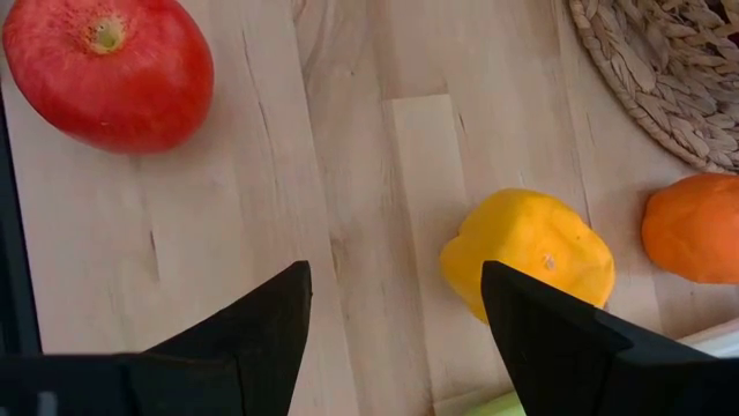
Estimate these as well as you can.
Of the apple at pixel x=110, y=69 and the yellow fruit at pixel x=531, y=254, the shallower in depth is the apple.
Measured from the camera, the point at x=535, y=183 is 10.1 inches away.
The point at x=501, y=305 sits 3.7 inches from the camera.
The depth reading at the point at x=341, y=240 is 8.8 inches.
